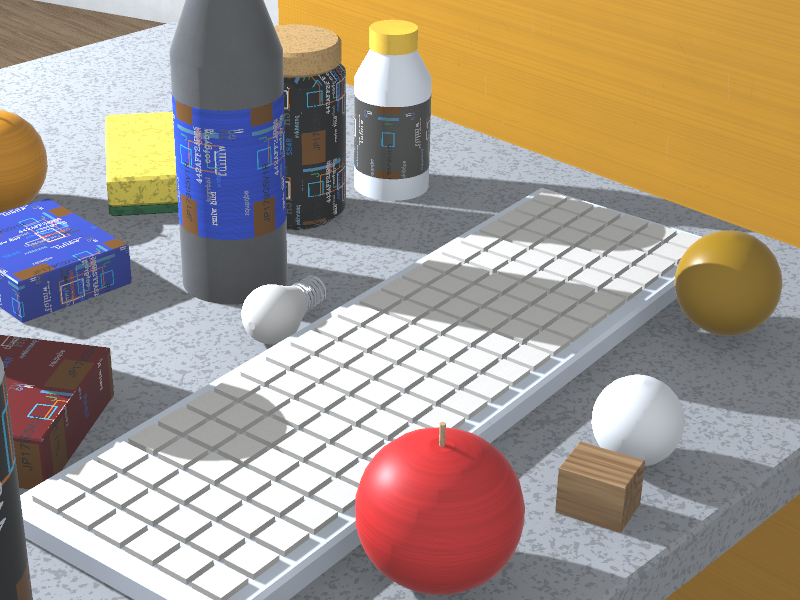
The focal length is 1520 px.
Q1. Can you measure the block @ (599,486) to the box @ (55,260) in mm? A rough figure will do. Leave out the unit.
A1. 342

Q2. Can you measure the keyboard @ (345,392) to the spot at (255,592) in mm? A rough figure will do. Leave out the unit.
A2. 153

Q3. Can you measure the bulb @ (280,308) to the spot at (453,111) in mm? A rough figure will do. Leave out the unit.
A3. 519

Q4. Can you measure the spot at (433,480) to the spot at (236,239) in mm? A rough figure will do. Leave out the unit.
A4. 274

